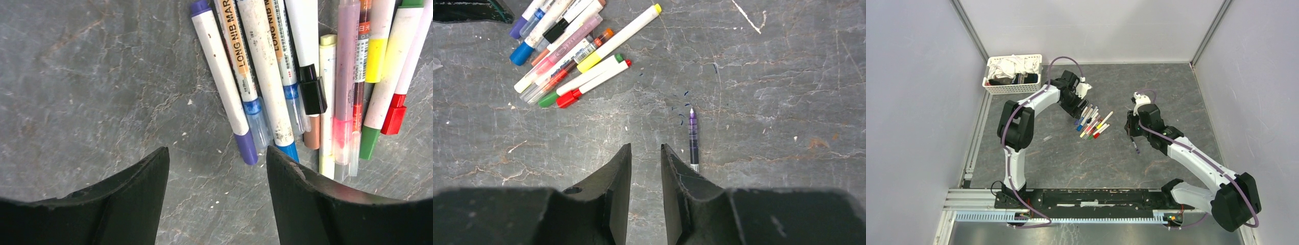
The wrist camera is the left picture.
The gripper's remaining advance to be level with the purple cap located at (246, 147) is 15 mm.
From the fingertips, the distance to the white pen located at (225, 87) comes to 44 mm.
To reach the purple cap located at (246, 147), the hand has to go right.
